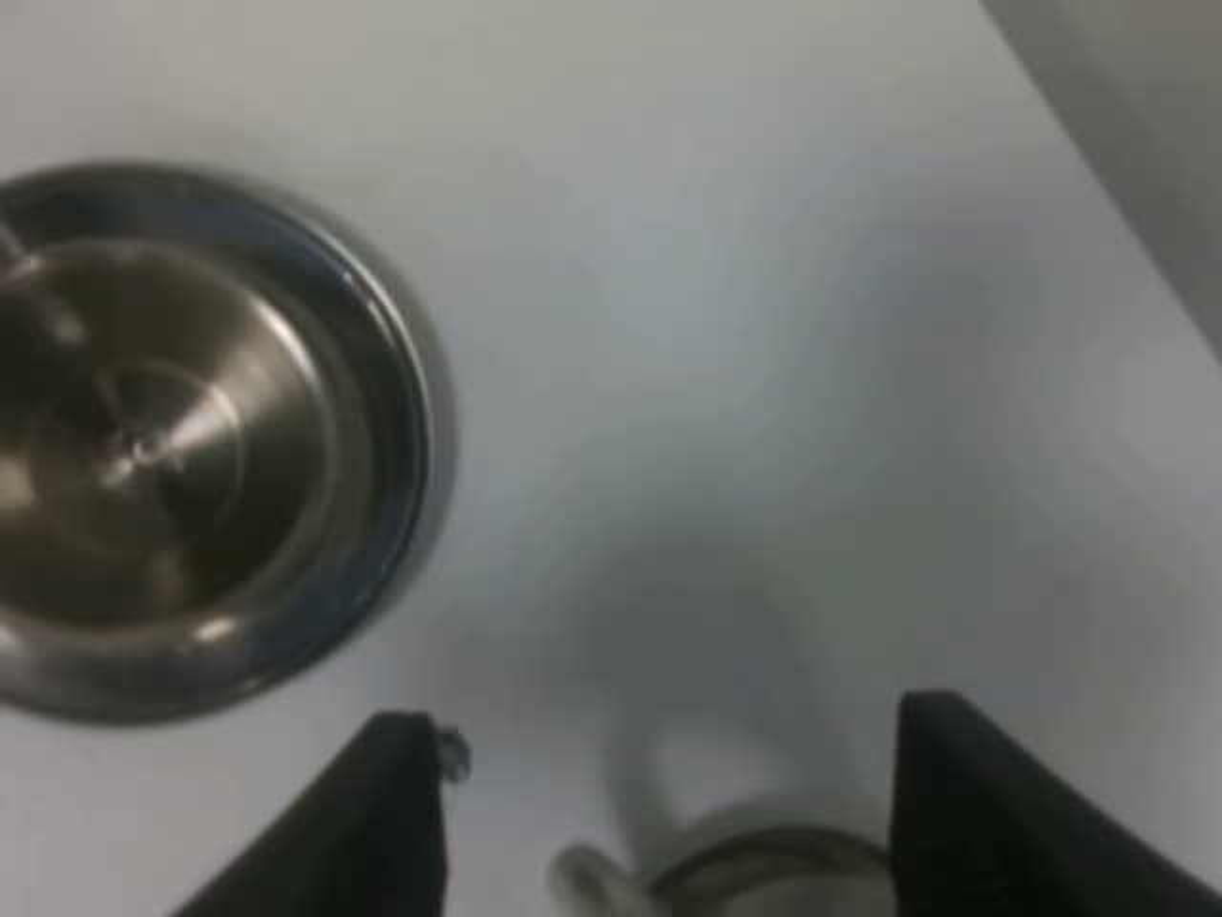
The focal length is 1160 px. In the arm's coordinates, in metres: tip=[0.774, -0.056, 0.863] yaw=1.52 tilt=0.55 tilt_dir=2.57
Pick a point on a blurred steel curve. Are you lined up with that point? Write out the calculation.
Blurred steel curve: at (745, 866)
Where the gripper would land: (448, 660)
Offset right in the picture ≈ 0.059 m
Offset up in the picture ≈ -0.041 m
Picture right, in the arm's axes = (cos(yaw), sin(yaw)) = (cos(1.52), sin(1.52)) = (0.051, 0.999)
Picture up, in the arm's axes = (-sin(yaw), cos(yaw)) = (-0.999, 0.051)
Move = offset right · picture right + offset up · picture up = 0.059 · (0.051, 0.999) + (-0.041) · (-0.999, 0.051) = (0.044, 0.057) m
Goal = tip + move = (0.774, -0.056) + (0.044, 0.057) = (0.818, 0.001) m
Distance to move = √(0.044² + 0.057²) = 0.072 m
Lined up (within 0.02 m)? 0.072 ≥ 0.02, so no
